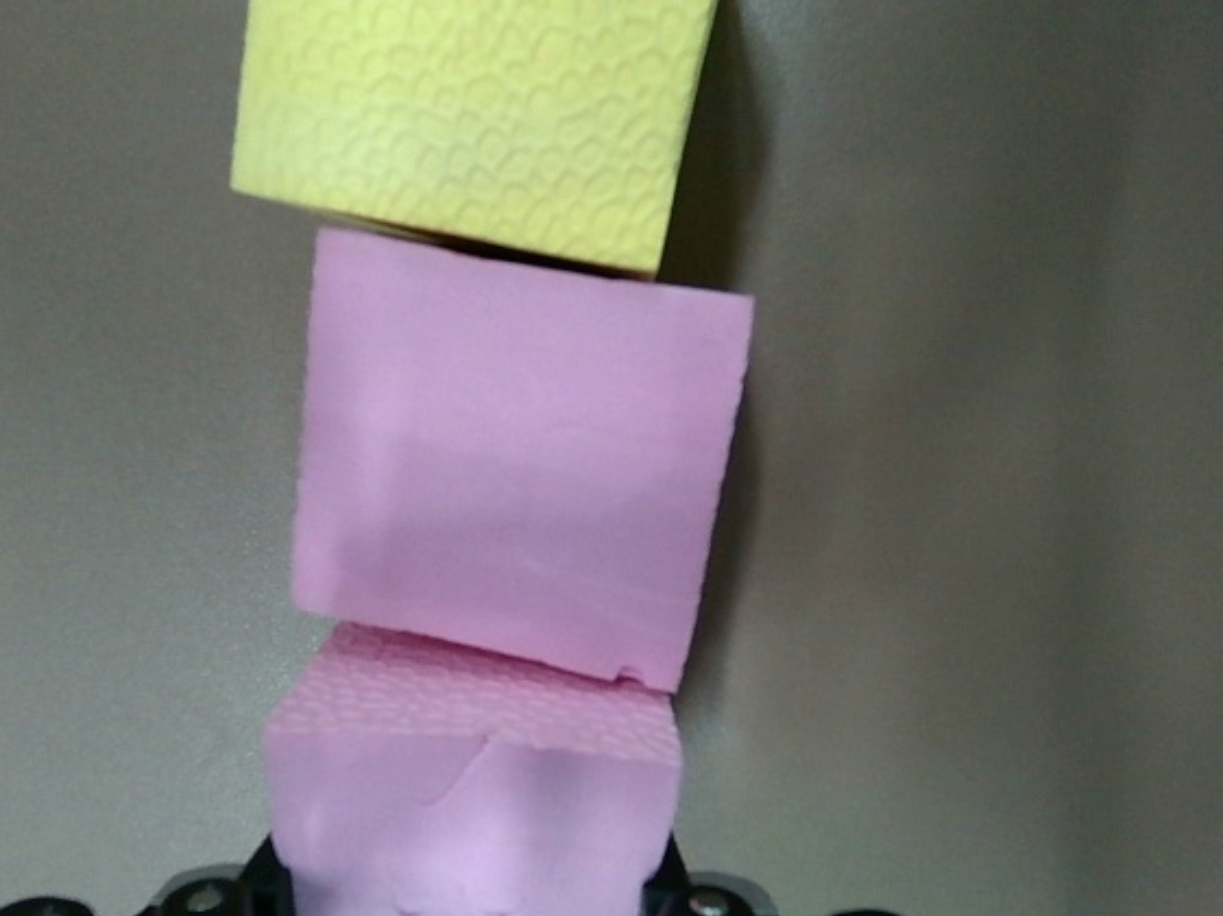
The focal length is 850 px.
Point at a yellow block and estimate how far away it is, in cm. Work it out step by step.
Pixel: (476, 123)
Edges: (243, 57), (685, 139)
Apparent size = sqrt((685 - 243)**2 + (139 - 57)**2) = 450 px
True size ~ 6.0 cm
Distance from the camera = focal length * true size / apparent size = 850 * 6.0 / 450 = 11.3 cm
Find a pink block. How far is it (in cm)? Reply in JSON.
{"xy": [522, 480], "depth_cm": 12.5}
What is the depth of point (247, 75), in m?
0.113
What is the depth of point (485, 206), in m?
0.115
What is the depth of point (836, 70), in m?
0.162
